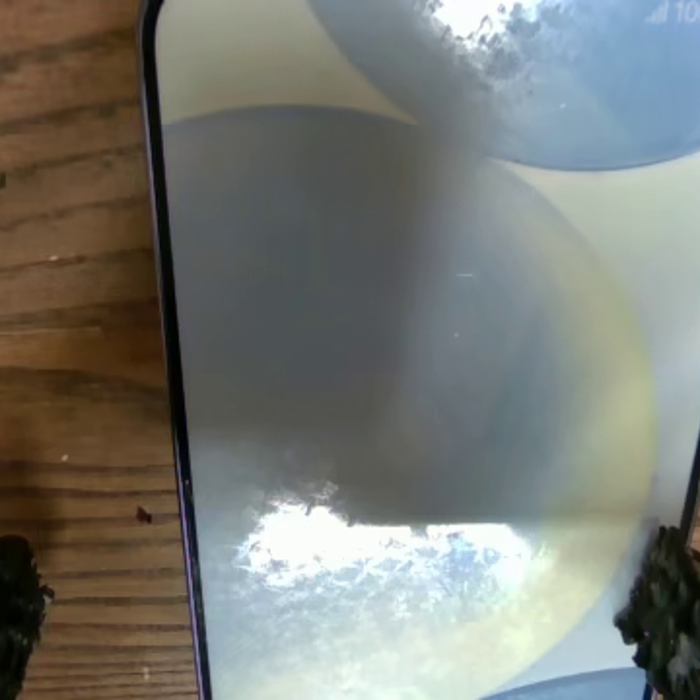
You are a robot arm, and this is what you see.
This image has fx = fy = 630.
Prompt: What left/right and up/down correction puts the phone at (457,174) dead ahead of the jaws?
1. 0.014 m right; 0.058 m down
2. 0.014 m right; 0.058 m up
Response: 2.

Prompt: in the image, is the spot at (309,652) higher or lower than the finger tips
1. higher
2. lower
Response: 2.

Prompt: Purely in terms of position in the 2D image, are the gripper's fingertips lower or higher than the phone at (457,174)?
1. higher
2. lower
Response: 2.

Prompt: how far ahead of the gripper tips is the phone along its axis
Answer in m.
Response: 0.007 m.

